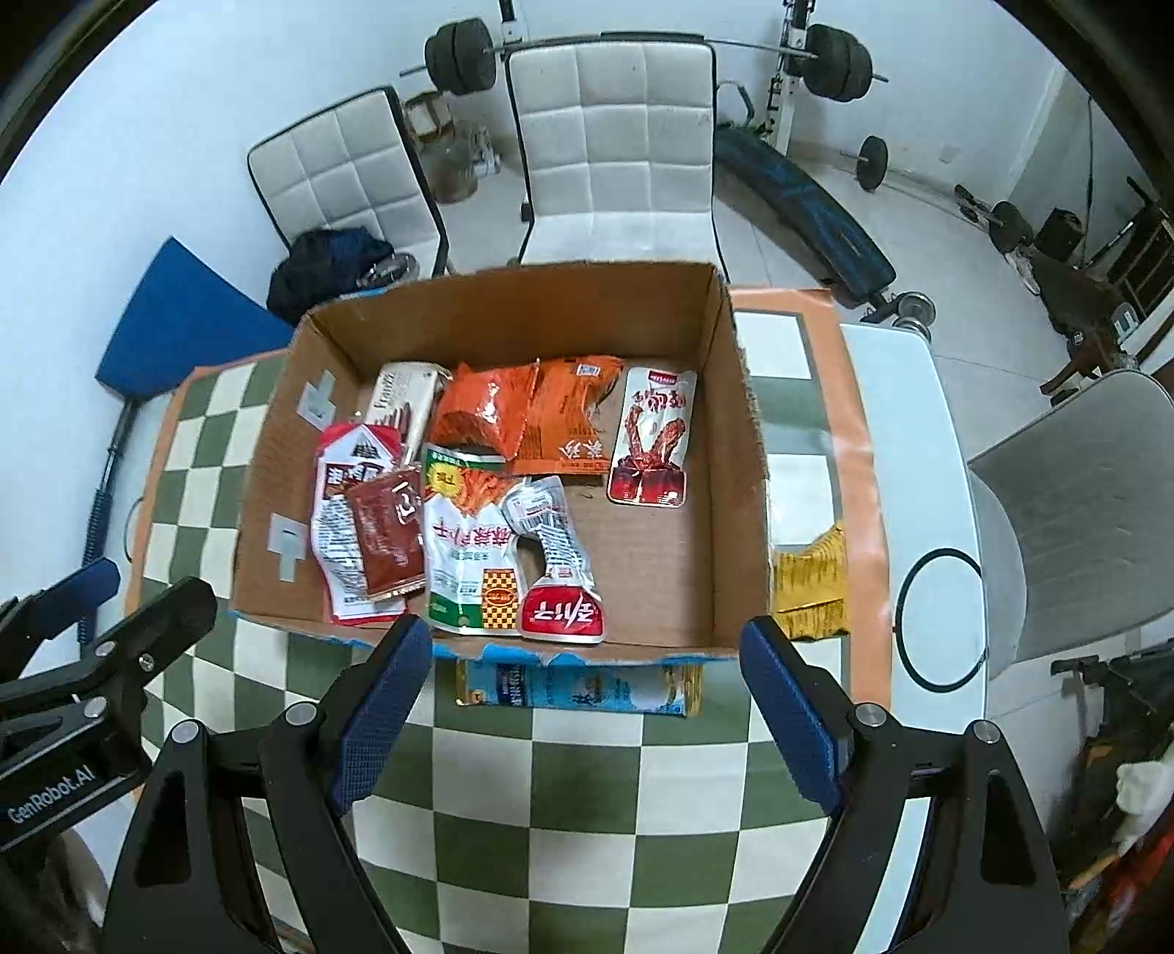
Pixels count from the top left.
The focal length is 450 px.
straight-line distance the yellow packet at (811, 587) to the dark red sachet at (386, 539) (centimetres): 30.4
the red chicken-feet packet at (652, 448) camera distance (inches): 13.3
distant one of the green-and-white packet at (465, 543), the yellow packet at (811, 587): green-and-white packet
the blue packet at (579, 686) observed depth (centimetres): 28.9
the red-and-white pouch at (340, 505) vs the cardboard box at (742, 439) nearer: cardboard box
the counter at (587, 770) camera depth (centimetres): 28.7
